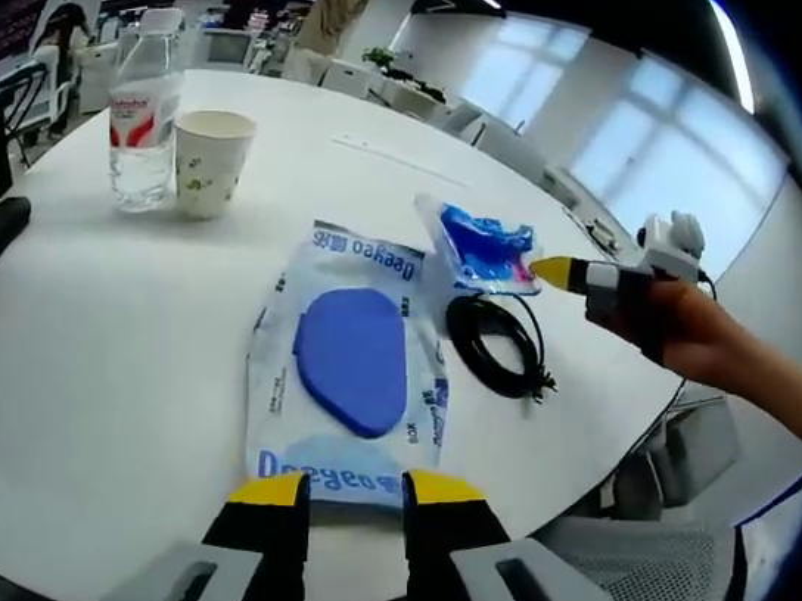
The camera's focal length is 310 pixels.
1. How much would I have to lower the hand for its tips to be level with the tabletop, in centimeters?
I'd estimate 3.7 cm.
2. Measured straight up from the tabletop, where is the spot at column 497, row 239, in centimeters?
Its height is 6.4 cm.
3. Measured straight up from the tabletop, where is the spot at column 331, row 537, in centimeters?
It's 0.0 cm up.
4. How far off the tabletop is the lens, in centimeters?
It's 15.8 cm up.
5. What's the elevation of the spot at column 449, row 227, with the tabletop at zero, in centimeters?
Its height is 5.5 cm.
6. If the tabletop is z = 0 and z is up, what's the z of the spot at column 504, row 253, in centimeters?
Its height is 5.7 cm.
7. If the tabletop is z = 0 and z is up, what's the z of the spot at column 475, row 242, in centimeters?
It's 5.4 cm up.
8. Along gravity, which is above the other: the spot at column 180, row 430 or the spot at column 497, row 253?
The spot at column 497, row 253 is higher.
